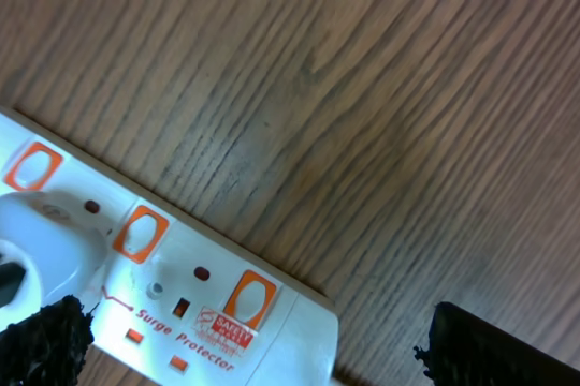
- the power strip L-R distance from jaws: left: 2.2 centimeters
- the power strip depth from viewpoint: 14.5 centimeters
